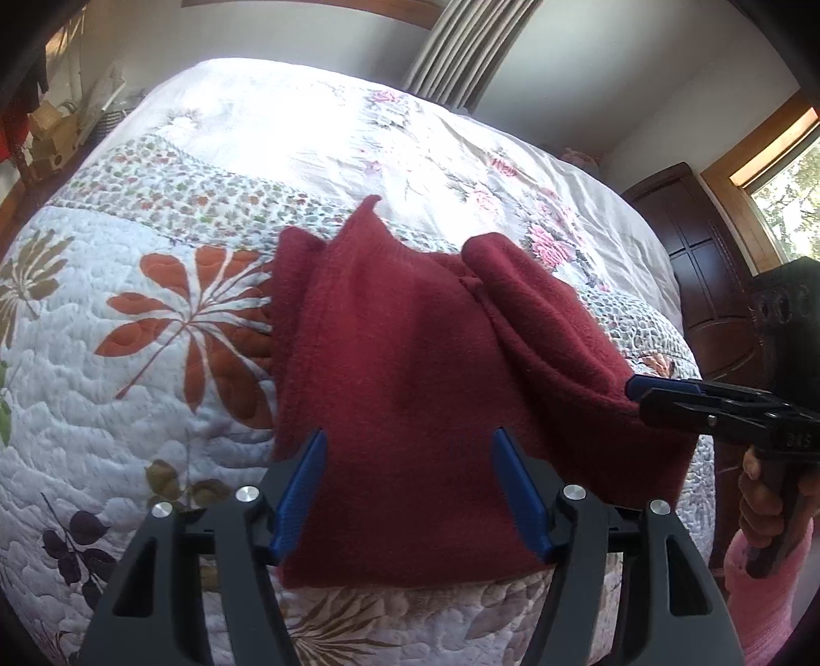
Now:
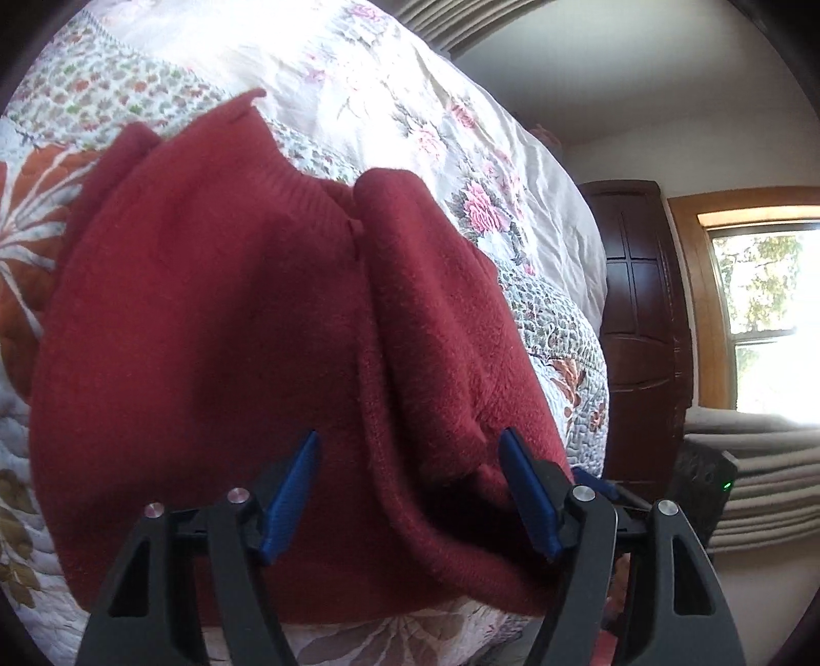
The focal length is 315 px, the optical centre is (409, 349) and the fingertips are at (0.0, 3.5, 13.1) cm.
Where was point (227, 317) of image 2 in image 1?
[410, 346]
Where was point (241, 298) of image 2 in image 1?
[416, 334]
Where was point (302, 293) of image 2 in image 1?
[452, 327]
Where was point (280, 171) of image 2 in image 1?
[403, 251]
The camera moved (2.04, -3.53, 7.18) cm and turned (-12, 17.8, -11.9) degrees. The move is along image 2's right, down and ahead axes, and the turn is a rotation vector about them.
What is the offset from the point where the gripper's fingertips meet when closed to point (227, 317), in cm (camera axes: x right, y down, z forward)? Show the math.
Same point in image 1: (410, 346)
Lens distortion: too large to triangulate
Depth ≈ 11.5 cm
Right of the camera ≈ -7.6 cm
Down from the camera ≈ -1.3 cm
Offset = (right, down, depth) - fingertips = (-7.6, -1.3, 11.5) - (0.0, 3.5, 13.1) = (-7.6, -4.8, -1.6) cm
Would closing now pinch that exact spot? no
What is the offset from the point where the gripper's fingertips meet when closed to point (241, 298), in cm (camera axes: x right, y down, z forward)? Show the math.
Same point in image 1: (416, 334)
Lens distortion: too large to triangulate
Depth ≈ 12.0 cm
Right of the camera ≈ -7.2 cm
Down from the camera ≈ -2.2 cm
Offset = (right, down, depth) - fingertips = (-7.2, -2.2, 12.0) - (0.0, 3.5, 13.1) = (-7.2, -5.7, -1.1) cm
Would closing now pinch that exact spot? no
